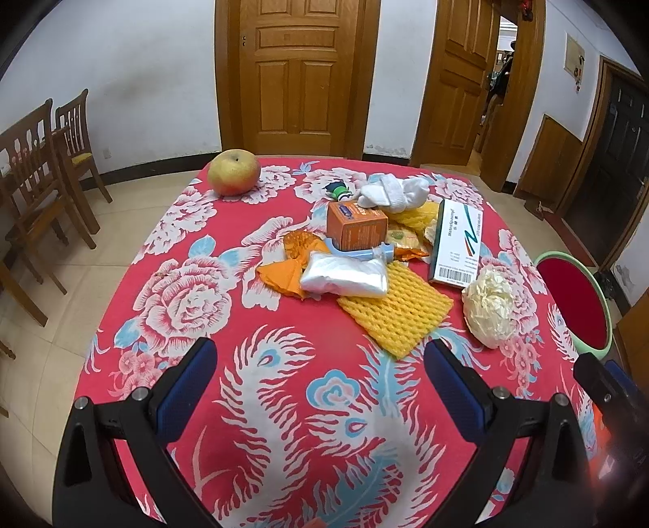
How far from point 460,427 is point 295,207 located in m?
0.30

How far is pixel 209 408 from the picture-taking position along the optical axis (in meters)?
0.15

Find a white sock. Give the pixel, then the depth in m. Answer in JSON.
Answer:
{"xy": [393, 191], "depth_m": 0.236}

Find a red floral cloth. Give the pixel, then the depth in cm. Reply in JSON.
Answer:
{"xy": [182, 292], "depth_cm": 21.5}

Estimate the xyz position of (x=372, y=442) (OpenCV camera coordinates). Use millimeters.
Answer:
(35, 119, 138)

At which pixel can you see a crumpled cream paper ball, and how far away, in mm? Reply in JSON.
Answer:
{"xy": [493, 308], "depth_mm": 174}

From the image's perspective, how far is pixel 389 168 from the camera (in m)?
0.43

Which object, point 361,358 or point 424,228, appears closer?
point 361,358

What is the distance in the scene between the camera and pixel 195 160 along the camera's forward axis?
1.54 meters

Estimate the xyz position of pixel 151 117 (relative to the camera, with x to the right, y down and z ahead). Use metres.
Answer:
(-1.211, -1.079, 1.224)

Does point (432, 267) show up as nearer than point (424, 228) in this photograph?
Yes

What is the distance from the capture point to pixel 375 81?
119.5cm

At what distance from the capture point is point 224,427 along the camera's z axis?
5.45 inches

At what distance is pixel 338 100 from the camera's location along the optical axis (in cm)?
145.4

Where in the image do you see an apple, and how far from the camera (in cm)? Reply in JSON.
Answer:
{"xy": [234, 171], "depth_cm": 29.6}

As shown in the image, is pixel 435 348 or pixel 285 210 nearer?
pixel 435 348

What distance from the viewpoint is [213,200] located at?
1.082ft

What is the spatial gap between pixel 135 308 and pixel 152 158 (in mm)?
1920

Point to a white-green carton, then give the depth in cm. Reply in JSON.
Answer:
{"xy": [458, 241], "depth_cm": 22.7}

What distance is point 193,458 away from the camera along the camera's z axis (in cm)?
11.7

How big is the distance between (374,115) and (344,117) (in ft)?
0.87

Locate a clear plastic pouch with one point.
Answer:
(344, 278)

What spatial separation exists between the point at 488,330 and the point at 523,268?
0.604 ft
